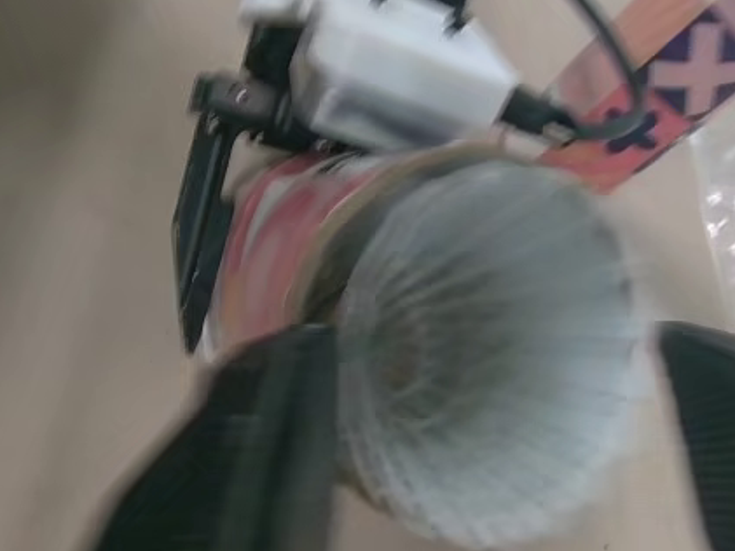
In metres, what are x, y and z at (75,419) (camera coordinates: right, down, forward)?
(-0.087, 0.043, 0.213)

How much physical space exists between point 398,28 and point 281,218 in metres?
0.06

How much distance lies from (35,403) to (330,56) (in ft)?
0.45

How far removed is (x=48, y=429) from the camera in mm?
208

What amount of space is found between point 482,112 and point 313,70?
0.04 meters

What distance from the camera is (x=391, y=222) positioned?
0.401 feet

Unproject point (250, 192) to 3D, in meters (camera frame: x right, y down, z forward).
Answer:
(-0.032, -0.023, 0.194)

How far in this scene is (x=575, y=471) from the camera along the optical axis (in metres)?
0.13

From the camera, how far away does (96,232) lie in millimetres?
243

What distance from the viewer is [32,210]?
0.777ft

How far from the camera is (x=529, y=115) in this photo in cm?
19.9

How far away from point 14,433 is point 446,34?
16.5cm

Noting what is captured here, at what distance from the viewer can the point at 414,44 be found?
165 millimetres

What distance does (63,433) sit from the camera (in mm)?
210

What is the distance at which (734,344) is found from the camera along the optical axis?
84 millimetres

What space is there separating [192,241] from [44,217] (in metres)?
0.06

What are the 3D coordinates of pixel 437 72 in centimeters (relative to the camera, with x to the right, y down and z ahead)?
(1.7, -5.0, 16.6)

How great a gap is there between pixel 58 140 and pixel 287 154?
0.298ft
